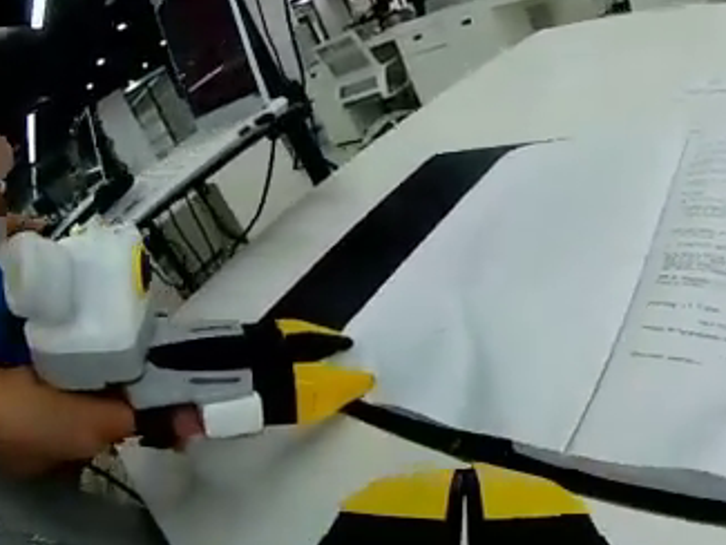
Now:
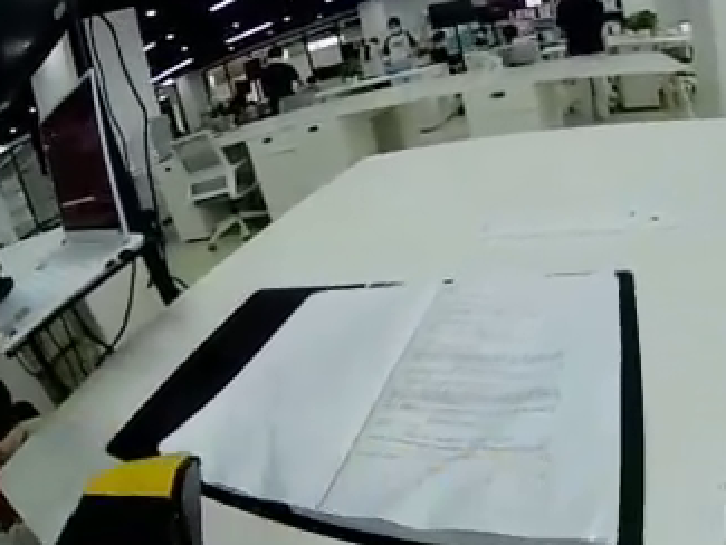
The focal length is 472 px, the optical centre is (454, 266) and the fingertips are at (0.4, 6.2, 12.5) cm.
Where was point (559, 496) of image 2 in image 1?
out of view
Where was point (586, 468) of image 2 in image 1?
out of view
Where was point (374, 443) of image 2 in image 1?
[653, 337]
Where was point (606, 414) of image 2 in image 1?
out of view
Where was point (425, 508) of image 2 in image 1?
out of view
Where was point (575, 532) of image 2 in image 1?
out of view
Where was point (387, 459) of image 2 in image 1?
[679, 363]
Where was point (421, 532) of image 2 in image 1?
out of view
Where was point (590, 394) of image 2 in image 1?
out of view
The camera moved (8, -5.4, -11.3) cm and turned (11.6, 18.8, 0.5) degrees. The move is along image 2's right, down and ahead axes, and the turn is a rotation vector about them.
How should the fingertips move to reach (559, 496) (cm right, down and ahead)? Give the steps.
Match in image 1: out of view, so can't triangulate
Estimated depth ~ 24.4 cm
Right of the camera ~ 6.0 cm
Down from the camera ~ 13.3 cm
Offset = (right, down, depth) - fingertips = (6.0, 13.3, 24.4) - (0.4, 6.2, 12.5) = (5.6, 7.1, 11.9) cm
Between the fingers? no
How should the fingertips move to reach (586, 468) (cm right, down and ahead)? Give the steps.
Match in image 1: out of view, so can't triangulate
Estimated depth ~ 25.8 cm
Right of the camera ~ 7.9 cm
Down from the camera ~ 12.2 cm
Offset = (right, down, depth) - fingertips = (7.9, 12.2, 25.8) - (0.4, 6.2, 12.5) = (7.5, 6.0, 13.3) cm
Between the fingers? no
